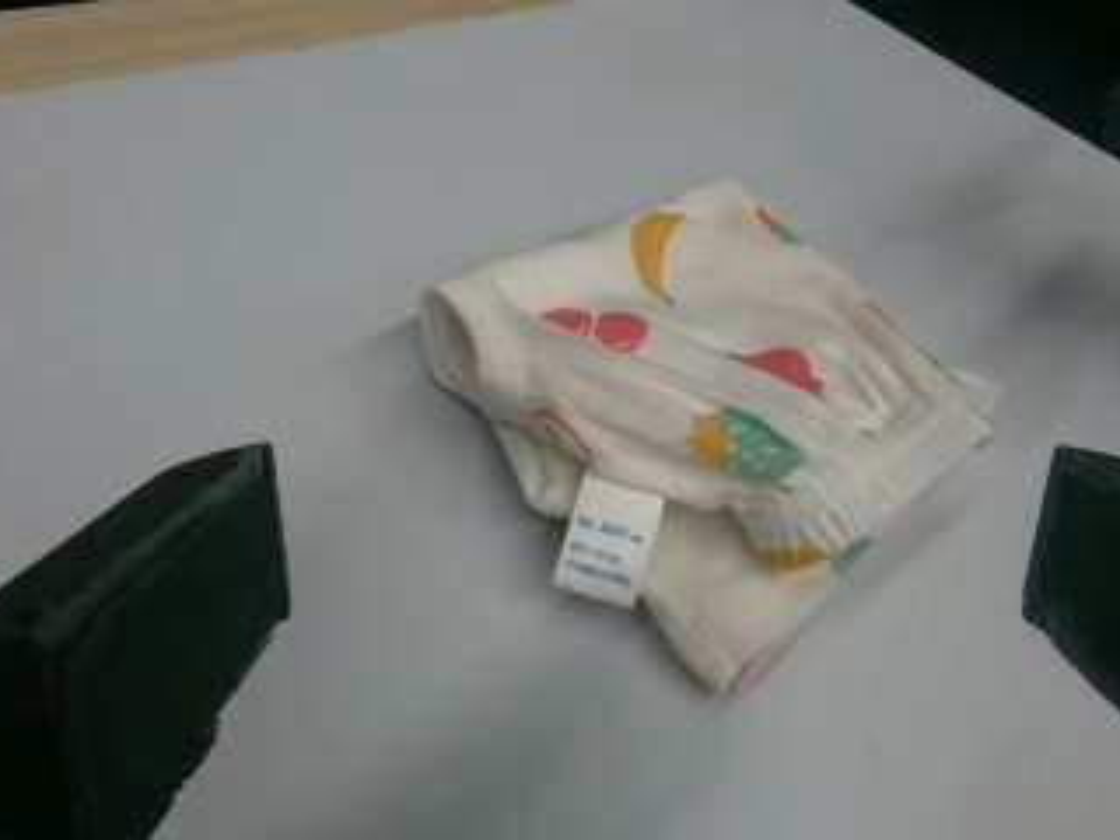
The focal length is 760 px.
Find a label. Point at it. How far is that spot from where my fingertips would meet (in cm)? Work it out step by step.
Where the fingertips would meet: at (652, 471), depth: about 11.4 cm
Label: at (607, 540), depth: about 18.1 cm
Forward = object depth - fingertip depth = 18.1 - 11.4 = 6.7 cm
Right of the fingertips: about -0.5 cm
Down from the fingertips: about 2.1 cm
Straight-line distance = sqrt(forward^2 + right^2 + down^2) = sqrt(6.7^2 + (-0.5)^2 + 2.1^2) = 7.0 cm
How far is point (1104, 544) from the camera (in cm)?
7.7
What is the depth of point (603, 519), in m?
0.18
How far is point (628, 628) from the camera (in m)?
0.18
